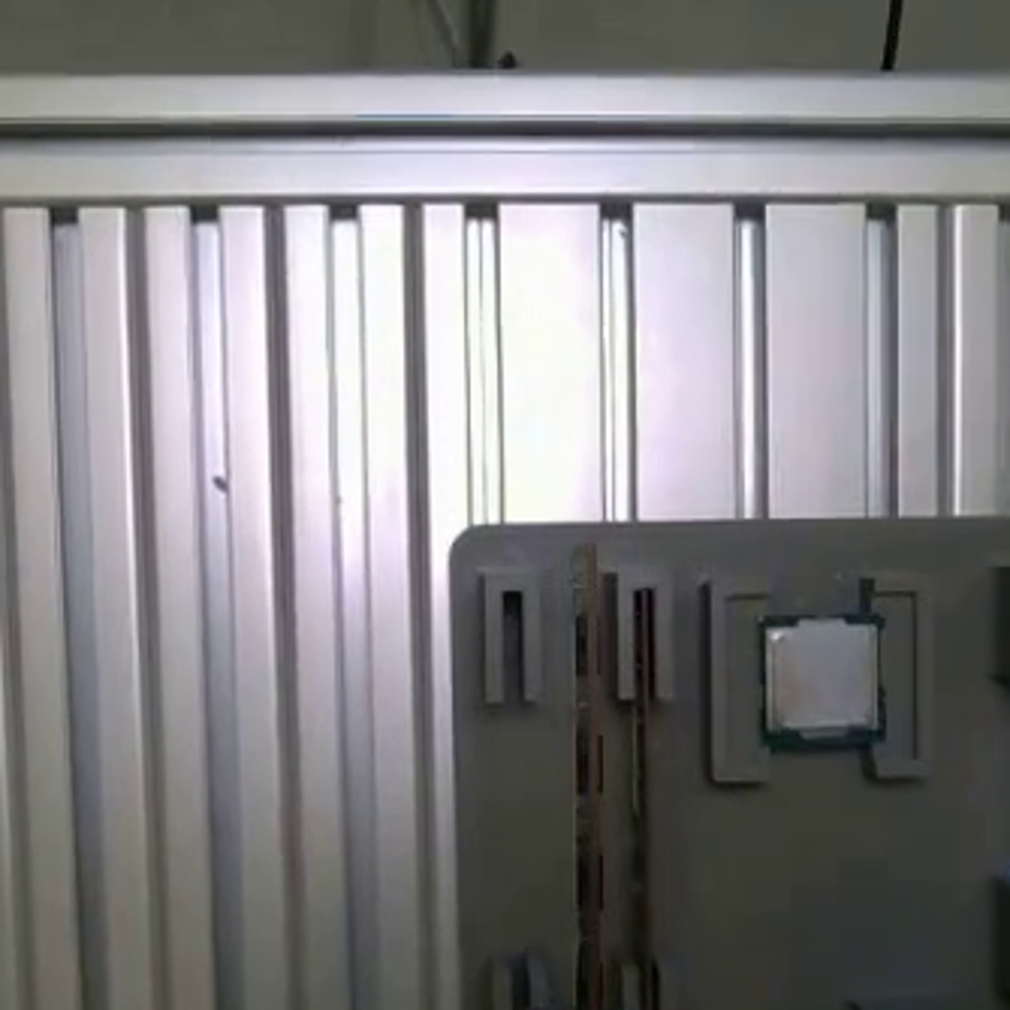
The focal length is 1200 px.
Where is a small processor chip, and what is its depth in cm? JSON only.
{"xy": [824, 679], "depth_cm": 33.6}
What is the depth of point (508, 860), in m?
0.347
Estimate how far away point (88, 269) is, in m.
0.339
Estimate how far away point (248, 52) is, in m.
1.155
